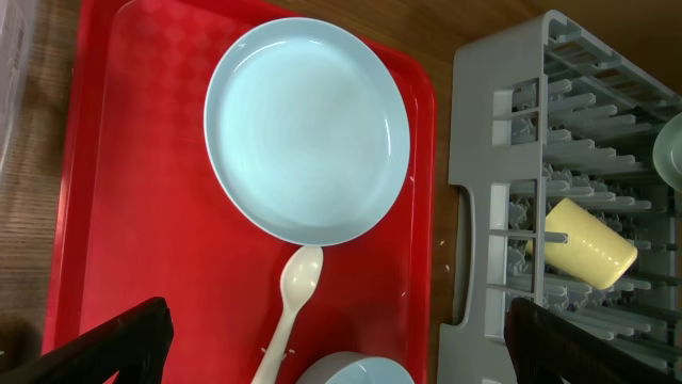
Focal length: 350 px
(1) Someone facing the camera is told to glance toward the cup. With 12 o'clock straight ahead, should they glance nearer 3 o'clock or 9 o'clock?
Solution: 9 o'clock
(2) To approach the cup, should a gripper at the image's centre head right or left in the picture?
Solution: right
